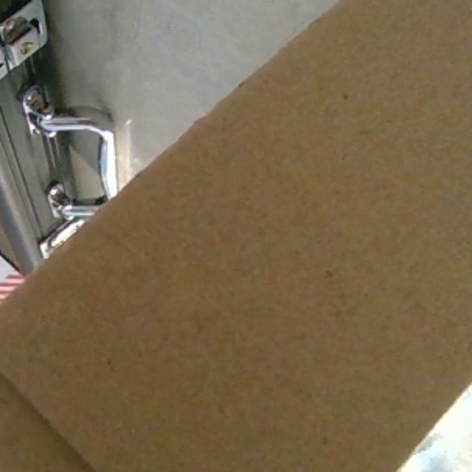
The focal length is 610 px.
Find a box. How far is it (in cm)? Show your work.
Location: (206, 382)
Edges: (199, 123), (454, 398)
Size in pixels = sqrt((454 - 199)^2 + (398 - 123)^2) = 375 px
Actual size ≈ 4.6 cm
Distance from the camera = focal length * actual size / size in pixels = 610 * 4.6 / 375 = 7.5 cm
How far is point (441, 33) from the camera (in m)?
0.08
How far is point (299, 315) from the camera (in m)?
0.07
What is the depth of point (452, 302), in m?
0.07
